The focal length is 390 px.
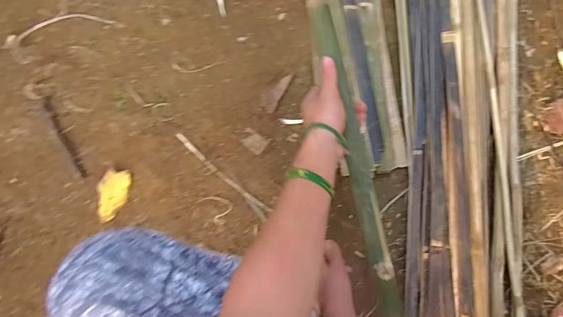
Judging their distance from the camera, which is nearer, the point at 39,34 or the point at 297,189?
the point at 297,189

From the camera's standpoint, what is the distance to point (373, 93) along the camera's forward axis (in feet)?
2.338

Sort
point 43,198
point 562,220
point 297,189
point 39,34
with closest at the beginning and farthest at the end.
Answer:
point 297,189, point 562,220, point 43,198, point 39,34

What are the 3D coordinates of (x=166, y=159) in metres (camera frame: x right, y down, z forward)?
(-0.219, 0.004, 0.789)

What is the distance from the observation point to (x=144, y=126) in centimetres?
80.8

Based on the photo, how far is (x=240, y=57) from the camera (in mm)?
828

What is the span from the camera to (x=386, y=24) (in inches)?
30.34

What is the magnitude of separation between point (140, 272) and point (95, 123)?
509 millimetres

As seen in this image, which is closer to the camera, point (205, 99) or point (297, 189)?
point (297, 189)

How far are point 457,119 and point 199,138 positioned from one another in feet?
1.643

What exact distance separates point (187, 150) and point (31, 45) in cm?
42.6

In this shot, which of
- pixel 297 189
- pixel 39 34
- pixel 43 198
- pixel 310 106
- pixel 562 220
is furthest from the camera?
pixel 39 34

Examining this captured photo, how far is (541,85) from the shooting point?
2.326ft

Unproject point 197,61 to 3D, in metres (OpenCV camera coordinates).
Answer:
(-0.166, -0.199, 0.834)

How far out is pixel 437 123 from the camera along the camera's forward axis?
2.260ft

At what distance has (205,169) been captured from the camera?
2.557 feet

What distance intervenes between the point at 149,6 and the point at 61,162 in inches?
14.45

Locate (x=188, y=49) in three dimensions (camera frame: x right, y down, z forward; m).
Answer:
(-0.187, -0.224, 0.844)

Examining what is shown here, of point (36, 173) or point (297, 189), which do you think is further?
point (36, 173)

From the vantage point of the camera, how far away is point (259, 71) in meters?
0.811

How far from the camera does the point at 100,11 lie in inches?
35.31

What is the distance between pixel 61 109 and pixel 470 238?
2.753 ft

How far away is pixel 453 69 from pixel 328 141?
1.276ft
